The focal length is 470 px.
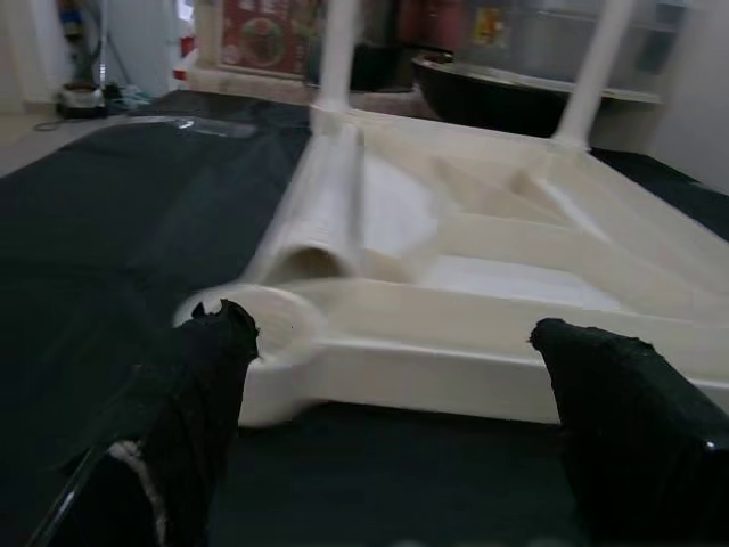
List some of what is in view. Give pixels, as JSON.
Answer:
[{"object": "empty leg socket", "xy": [309, 266]}]

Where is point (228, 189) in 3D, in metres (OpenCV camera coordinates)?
(-0.121, -0.071, 0.400)

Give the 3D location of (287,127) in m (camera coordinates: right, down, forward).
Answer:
(-0.107, -0.193, 0.615)

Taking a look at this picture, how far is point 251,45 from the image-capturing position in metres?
0.944

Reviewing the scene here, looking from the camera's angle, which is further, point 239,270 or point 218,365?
point 239,270

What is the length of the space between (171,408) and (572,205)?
46.1 centimetres

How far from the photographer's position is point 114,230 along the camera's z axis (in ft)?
1.025

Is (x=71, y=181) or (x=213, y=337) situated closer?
(x=213, y=337)

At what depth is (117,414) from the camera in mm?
60

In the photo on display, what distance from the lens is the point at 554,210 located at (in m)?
0.443

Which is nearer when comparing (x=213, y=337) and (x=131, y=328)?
(x=213, y=337)

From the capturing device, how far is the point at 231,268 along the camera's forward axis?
0.290 m

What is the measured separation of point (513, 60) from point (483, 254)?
516mm

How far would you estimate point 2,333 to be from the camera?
21.4cm

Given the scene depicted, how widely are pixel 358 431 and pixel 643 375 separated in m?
0.139

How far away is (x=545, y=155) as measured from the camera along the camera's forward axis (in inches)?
21.30

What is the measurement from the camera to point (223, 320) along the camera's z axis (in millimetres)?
93

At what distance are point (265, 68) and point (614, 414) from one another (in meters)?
1.031
